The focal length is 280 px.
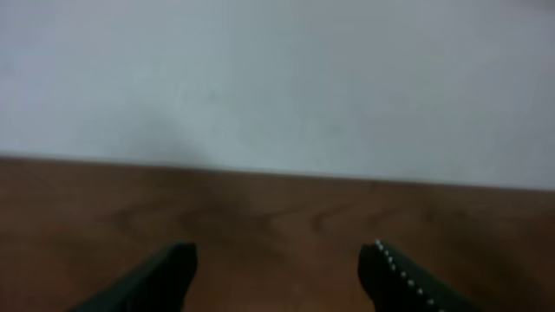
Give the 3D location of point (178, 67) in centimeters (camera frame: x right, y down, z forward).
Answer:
(-12.3, -10.8, 34.0)

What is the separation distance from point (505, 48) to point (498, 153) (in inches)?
10.80

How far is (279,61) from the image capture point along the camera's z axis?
0.355 m

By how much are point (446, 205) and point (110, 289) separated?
0.648m

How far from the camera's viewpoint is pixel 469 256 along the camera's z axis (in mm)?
504

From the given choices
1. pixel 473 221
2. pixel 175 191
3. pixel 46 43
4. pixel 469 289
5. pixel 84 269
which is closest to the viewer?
pixel 46 43

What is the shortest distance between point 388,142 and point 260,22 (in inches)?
12.13

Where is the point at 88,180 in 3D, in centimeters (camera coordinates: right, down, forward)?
(-27.3, 3.5, 40.0)

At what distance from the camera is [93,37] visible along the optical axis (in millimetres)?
303

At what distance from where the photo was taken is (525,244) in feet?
1.861

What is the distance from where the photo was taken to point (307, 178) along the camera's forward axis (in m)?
0.523

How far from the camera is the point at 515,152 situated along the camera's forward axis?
58.2 centimetres

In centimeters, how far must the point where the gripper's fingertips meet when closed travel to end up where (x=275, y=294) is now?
30.9

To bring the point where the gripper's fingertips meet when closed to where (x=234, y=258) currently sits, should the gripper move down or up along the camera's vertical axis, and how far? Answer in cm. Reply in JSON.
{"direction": "down", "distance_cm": 10.6}

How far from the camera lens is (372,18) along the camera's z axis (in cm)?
33.2

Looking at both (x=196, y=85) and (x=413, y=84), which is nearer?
(x=196, y=85)

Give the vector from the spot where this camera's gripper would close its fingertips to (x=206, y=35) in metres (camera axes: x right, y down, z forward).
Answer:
(-0.082, -0.171, 0.223)

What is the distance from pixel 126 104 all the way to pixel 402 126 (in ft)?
1.384

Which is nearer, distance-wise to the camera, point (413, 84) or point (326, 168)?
point (413, 84)

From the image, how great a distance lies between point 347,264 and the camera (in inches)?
16.74

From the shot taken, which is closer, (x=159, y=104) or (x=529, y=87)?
(x=159, y=104)

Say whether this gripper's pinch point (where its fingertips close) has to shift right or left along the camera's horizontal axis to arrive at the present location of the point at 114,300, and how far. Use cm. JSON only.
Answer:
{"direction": "left", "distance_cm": 3.3}

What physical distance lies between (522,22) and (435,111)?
151 millimetres

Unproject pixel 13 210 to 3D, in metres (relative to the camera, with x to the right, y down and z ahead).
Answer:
(-0.330, 0.067, 0.346)

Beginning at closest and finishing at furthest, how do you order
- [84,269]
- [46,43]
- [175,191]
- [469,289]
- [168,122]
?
[46,43], [84,269], [168,122], [175,191], [469,289]

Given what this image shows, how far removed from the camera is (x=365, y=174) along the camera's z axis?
0.560 m

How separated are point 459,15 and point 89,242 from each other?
536 millimetres
